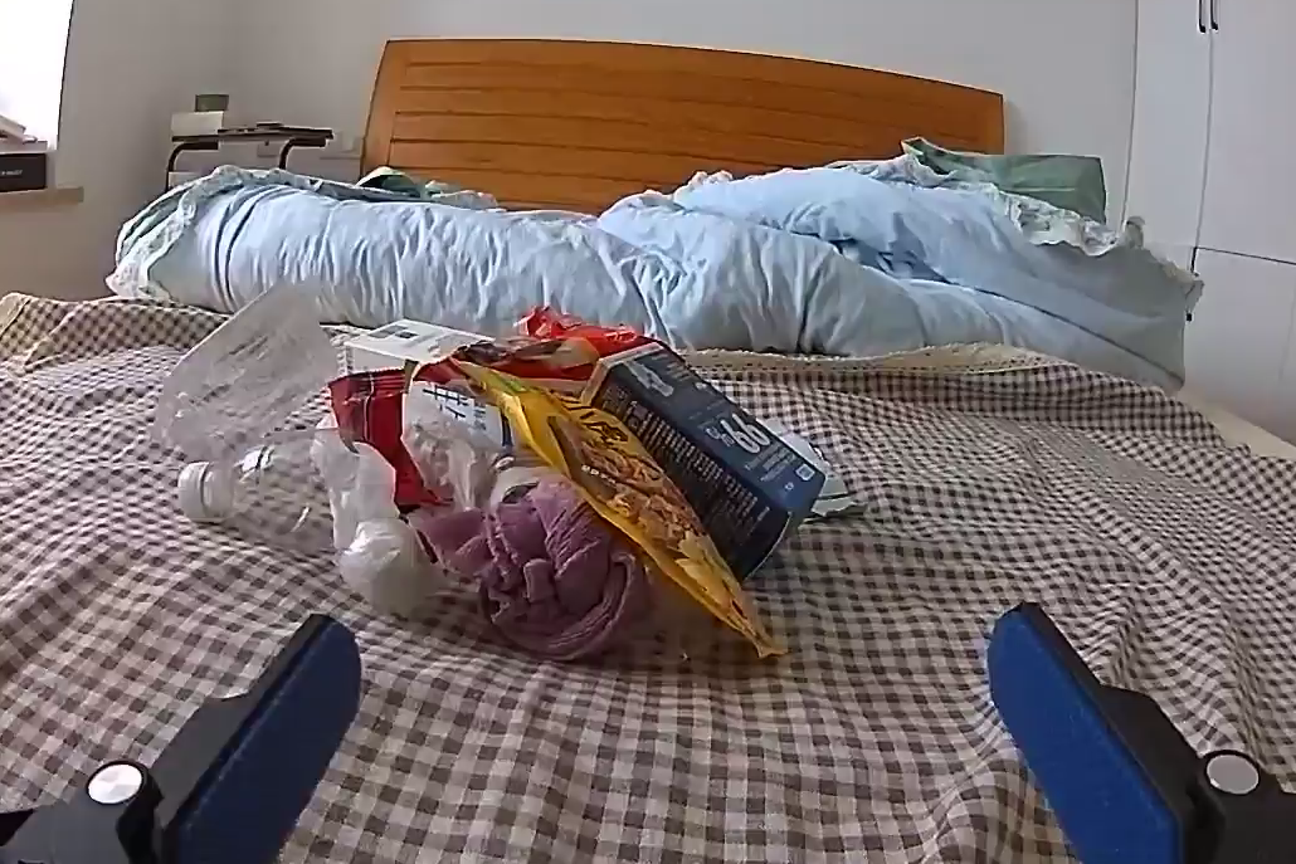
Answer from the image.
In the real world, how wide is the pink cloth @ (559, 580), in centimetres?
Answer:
About 7.6cm.
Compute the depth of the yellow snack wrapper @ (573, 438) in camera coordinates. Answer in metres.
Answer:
0.350m or so.
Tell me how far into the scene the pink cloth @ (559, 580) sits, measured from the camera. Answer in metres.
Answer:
That's 0.315m.
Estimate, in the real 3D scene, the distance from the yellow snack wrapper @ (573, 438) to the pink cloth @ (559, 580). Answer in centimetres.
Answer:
That's roughly 6.8cm.
